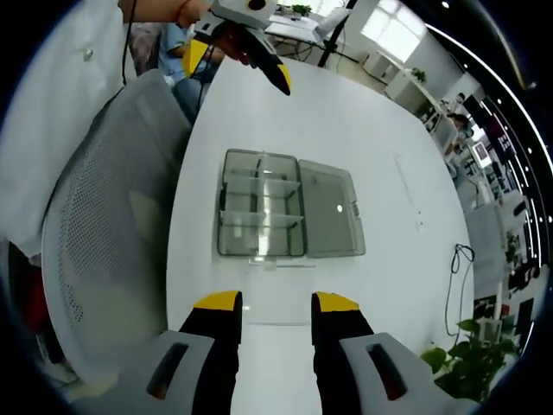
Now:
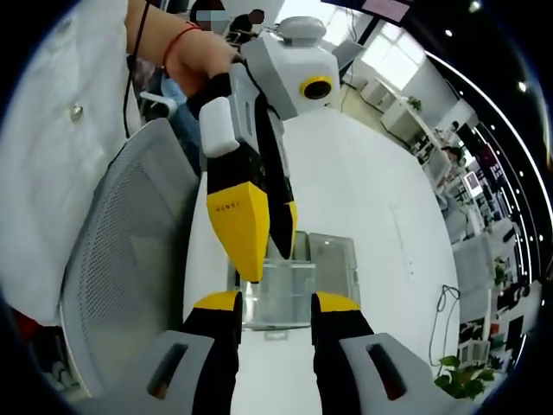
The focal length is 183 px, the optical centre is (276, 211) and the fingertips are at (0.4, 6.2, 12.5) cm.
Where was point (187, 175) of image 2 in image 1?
[179, 121]
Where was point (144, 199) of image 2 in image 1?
[138, 136]
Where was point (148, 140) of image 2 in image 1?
[144, 83]
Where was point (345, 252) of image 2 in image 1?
[342, 184]
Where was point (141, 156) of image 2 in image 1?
[137, 98]
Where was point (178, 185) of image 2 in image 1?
[171, 130]
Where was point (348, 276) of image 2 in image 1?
[348, 208]
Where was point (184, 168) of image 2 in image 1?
[177, 113]
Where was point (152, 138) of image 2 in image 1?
[148, 82]
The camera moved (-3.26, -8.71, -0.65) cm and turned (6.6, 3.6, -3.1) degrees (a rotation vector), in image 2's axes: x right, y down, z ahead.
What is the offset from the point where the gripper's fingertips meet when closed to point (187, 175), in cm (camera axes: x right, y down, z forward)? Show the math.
In image 1: (179, 121)
Lens distortion: too large to triangulate
Estimated depth ≈ 29.7 cm
Right of the camera ≈ -16.1 cm
Down from the camera ≈ -6.4 cm
Offset = (right, down, depth) − fingertips = (-16.1, -6.4, 29.7) − (0.4, 6.2, 12.5) = (-16.5, -12.6, 17.2) cm
Between the fingers? no
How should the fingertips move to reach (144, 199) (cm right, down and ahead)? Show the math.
In image 1: (138, 136)
Lens distortion: too large to triangulate
Estimated depth ≈ 20.7 cm
Right of the camera ≈ -18.4 cm
Down from the camera ≈ -1.7 cm
Offset = (right, down, depth) − fingertips = (-18.4, -1.7, 20.7) − (0.4, 6.2, 12.5) = (-18.8, -7.9, 8.2) cm
Between the fingers? no
